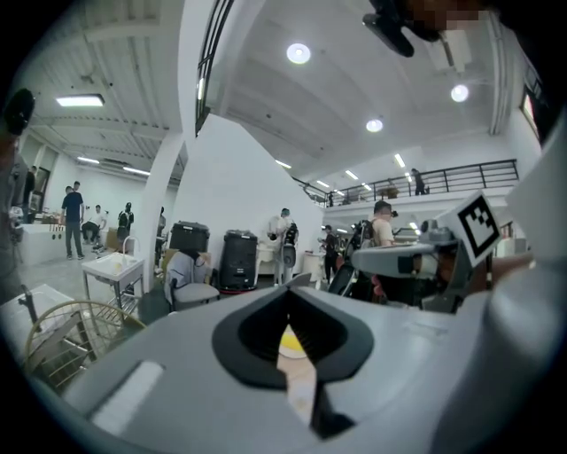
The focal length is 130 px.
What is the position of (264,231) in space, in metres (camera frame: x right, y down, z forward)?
(-0.516, 0.242, 3.299)

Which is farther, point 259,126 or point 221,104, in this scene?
point 259,126

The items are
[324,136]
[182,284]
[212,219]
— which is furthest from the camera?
[324,136]

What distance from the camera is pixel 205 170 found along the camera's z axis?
253.8 cm

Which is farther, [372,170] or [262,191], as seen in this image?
[372,170]

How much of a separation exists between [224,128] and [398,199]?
19.120 feet

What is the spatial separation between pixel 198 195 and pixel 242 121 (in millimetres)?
5538

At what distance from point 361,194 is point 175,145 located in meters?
7.09

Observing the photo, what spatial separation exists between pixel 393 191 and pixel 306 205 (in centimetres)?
413.9

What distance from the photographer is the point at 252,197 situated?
10.310ft

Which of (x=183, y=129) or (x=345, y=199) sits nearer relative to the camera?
(x=183, y=129)

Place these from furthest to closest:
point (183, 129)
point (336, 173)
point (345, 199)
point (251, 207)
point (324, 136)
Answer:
point (336, 173) → point (345, 199) → point (324, 136) → point (251, 207) → point (183, 129)

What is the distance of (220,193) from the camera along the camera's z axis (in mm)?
2711

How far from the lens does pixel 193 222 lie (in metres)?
2.39

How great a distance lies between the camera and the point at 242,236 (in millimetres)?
2169

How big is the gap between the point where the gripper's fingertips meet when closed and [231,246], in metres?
2.20

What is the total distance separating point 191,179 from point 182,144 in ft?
2.46

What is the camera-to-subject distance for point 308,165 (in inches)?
324.13

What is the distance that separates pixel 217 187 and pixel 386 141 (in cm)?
709.9

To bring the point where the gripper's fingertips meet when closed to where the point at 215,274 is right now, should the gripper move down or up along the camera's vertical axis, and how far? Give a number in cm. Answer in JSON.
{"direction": "down", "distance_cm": 53.6}

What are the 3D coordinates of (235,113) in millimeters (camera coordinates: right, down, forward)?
(-2367, -5189, 5081)

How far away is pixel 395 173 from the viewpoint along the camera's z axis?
6.45m

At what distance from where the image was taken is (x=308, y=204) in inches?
165.88

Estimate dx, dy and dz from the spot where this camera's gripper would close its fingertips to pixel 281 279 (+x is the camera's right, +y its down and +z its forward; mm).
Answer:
(-92, 1230, 2718)

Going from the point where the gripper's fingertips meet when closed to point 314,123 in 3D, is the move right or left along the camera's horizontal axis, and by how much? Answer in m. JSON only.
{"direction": "right", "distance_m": 1.358}

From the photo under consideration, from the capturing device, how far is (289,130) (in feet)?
19.40

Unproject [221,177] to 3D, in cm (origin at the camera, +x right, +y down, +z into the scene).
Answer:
(-140.7, -99.1, 273.5)
